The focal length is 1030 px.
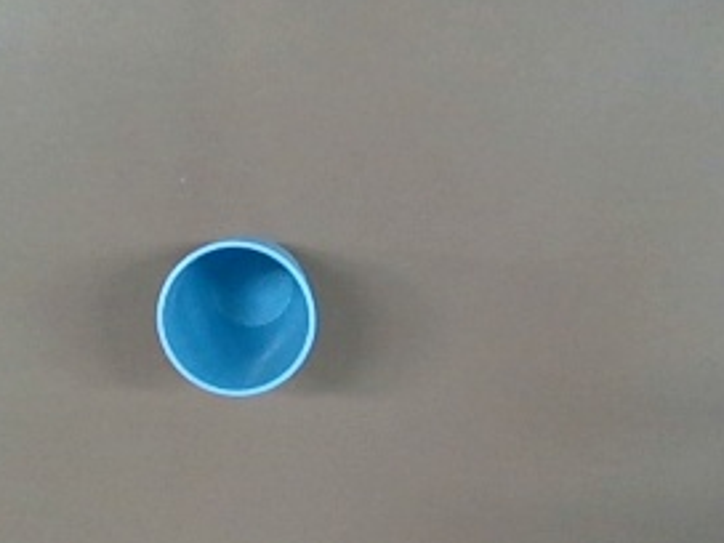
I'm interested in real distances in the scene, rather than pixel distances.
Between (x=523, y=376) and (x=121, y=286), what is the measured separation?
24.7 centimetres

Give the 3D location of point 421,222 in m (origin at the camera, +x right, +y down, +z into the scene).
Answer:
(0.034, -0.028, 0.609)

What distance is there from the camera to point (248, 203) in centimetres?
60.5

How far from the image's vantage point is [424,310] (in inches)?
24.32

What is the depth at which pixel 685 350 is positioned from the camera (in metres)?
0.625

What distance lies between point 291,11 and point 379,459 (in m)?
0.270

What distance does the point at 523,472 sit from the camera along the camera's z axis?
0.635 meters

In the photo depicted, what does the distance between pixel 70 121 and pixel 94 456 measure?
0.204 m

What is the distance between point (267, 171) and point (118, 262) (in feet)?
0.341

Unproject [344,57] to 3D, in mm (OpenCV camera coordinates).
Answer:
(-11, -121, 593)

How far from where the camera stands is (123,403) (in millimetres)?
622

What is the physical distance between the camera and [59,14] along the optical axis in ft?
1.920

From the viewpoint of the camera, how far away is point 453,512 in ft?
2.092

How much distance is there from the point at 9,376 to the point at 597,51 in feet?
1.300

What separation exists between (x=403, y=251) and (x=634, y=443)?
0.186 meters

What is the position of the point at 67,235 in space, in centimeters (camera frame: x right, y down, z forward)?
(-17.5, -2.1, 60.5)

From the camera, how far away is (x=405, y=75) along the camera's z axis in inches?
23.47

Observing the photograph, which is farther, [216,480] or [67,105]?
[216,480]

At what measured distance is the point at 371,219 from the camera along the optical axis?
0.608 meters
